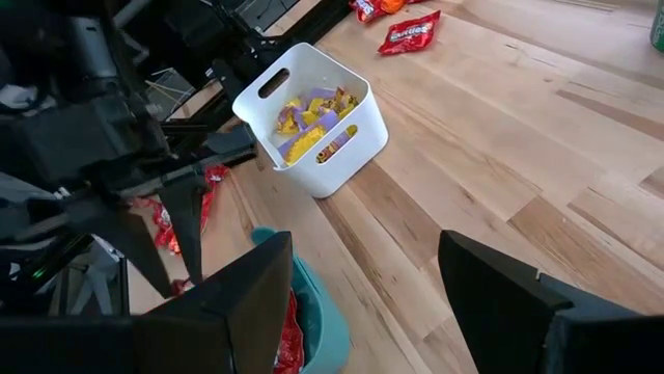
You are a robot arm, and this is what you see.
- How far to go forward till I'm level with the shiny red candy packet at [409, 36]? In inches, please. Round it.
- 17 inches from the fingertips.
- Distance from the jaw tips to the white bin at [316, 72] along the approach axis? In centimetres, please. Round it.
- 41 centimetres or so.
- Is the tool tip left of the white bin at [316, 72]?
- Nope.
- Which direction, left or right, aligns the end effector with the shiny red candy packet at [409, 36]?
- Right!
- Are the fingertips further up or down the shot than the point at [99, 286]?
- In the shot, the fingertips appear further up.
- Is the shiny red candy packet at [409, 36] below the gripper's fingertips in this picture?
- Nope.
